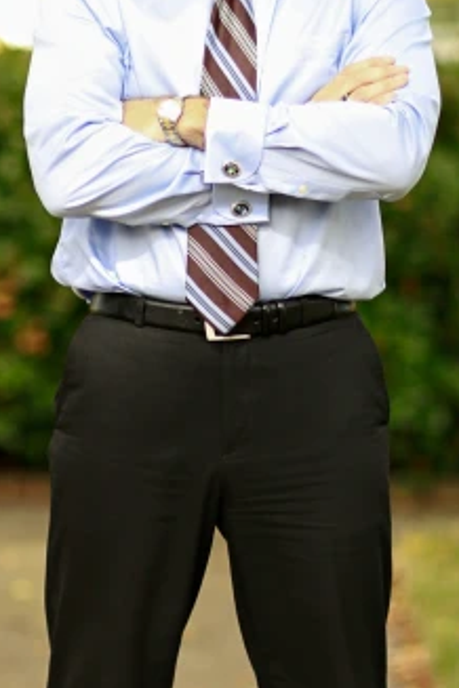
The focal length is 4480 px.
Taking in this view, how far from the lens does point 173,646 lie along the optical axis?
7.68 meters

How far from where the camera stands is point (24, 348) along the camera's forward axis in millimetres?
18106

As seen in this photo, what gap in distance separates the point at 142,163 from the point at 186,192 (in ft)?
0.32

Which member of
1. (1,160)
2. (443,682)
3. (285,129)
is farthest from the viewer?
(1,160)

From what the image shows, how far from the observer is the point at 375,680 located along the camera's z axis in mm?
7708

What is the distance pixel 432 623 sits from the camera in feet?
48.3

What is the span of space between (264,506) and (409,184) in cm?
59

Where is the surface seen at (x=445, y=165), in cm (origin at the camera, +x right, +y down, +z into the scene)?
(87, -72, 1812)

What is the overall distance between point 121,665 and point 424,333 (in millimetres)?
10730

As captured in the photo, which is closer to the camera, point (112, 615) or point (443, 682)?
point (112, 615)

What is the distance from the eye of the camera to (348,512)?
7506 millimetres

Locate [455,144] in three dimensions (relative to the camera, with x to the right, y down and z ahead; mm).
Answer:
(932, -823, 18477)

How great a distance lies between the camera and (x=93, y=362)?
750 centimetres

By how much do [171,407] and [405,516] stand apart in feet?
36.7

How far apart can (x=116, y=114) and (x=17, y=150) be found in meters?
10.4

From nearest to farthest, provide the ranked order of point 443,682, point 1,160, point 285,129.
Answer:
point 285,129 < point 443,682 < point 1,160

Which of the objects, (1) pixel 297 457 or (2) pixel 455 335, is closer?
(1) pixel 297 457

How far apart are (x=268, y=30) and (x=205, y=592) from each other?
880 centimetres

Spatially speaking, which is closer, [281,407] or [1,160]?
[281,407]

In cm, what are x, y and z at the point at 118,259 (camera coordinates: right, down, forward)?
(-19, -14, 754)

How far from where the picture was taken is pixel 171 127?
7419 millimetres

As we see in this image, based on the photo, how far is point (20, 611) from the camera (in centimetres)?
1541

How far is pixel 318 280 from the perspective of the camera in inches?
294
